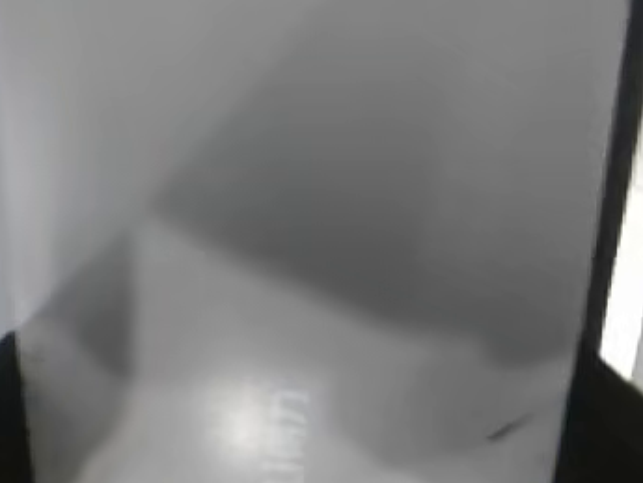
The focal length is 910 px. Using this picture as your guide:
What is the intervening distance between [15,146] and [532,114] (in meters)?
0.054

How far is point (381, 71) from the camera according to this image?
0.300 ft

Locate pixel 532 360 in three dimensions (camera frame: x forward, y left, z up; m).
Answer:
(0.102, -0.023, -0.013)

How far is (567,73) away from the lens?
0.091 meters

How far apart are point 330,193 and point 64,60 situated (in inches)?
1.20

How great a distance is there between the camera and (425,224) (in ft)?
0.319

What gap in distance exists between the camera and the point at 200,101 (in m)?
0.093

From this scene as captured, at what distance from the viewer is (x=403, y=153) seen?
9.4 cm

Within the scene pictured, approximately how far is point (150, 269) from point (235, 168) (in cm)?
1.5

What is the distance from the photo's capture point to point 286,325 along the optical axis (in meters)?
0.102

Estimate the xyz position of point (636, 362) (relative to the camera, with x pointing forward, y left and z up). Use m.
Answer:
(0.154, -0.051, -0.020)

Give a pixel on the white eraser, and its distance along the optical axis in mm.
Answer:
[308, 114], 93 mm

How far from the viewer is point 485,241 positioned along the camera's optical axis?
0.321 ft

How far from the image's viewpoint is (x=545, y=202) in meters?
0.096

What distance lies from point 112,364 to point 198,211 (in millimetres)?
22
